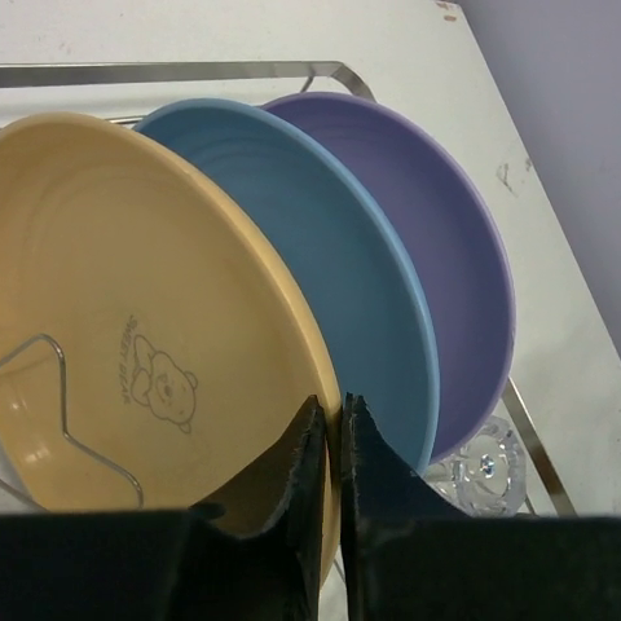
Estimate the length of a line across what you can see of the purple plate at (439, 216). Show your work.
Physical size ≈ 15.0 cm
Opposite edges: (346, 96), (495, 405)
Size in the image = sqrt((495 - 346)^2 + (405 - 96)^2) = 343 px
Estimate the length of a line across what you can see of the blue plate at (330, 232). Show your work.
Physical size ≈ 13.8 cm
Opposite edges: (203, 99), (439, 397)
Size in the image = sqrt((439 - 203)^2 + (397 - 99)^2) = 380 px
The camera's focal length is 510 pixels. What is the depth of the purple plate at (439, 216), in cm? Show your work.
Distance from the camera = focal length * physical size / size in the image = 510 * 15.0 / 343 = 22.3 cm
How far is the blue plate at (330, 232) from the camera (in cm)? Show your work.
Distance from the camera = focal length * physical size / size in the image = 510 * 13.8 / 380 = 18.5 cm
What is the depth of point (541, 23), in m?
0.700
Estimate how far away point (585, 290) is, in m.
0.709
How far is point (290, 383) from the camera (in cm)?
15.6
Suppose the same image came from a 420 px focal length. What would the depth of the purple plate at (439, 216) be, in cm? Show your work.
Distance from the camera = focal length * physical size / size in the image = 420 * 15.0 / 343 = 18.4 cm
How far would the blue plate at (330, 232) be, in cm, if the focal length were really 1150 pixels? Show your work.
Distance from the camera = focal length * physical size / size in the image = 1150 * 13.8 / 380 = 41.8 cm
